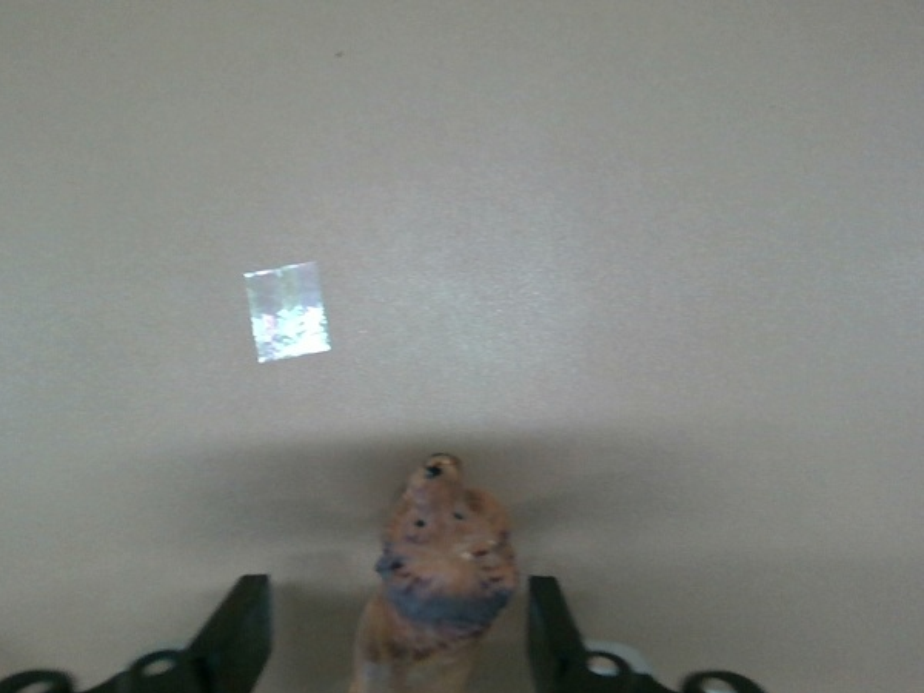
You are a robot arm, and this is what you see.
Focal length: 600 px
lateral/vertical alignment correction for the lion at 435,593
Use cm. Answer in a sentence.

Move the gripper 1.0 cm right and 1.6 cm up.

